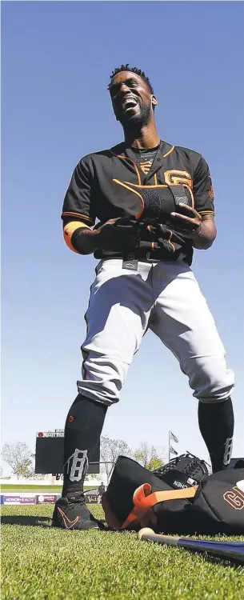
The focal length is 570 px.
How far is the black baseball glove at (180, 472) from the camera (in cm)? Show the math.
Opposite edges: (166, 483), (203, 460)
Actual span ≈ 23.9 cm
Apparent span = √((203 - 166)² + (483 - 460)²) = 44 px
Distance from the camera = focal length · actual span / apparent span = 570 · 23.9 / 44 = 309.6 cm
